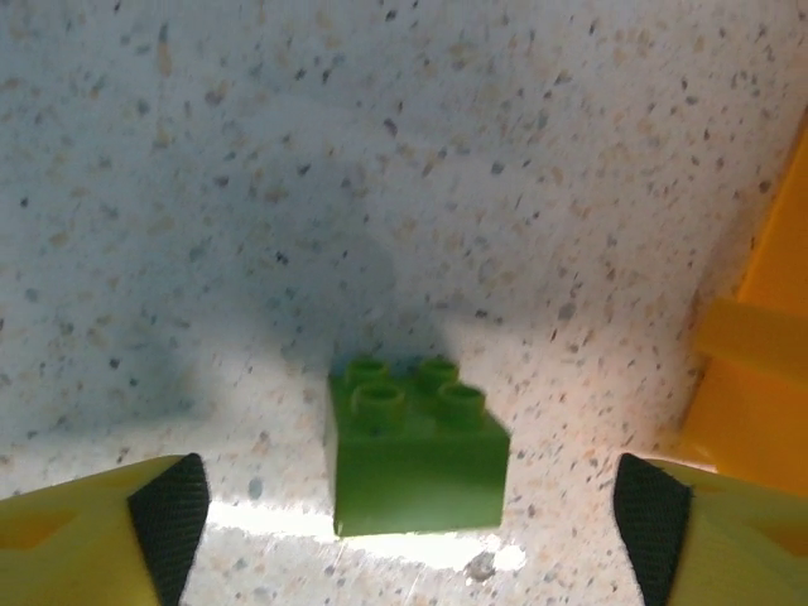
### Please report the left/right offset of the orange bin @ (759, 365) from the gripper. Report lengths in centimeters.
It's 8.0 centimeters to the right.

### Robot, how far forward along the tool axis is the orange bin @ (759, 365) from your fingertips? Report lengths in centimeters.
About 2.7 centimeters.

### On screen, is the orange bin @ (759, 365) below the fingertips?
No.

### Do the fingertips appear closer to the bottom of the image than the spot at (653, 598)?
No.

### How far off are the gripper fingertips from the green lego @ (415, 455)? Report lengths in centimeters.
I estimate 1.1 centimeters.

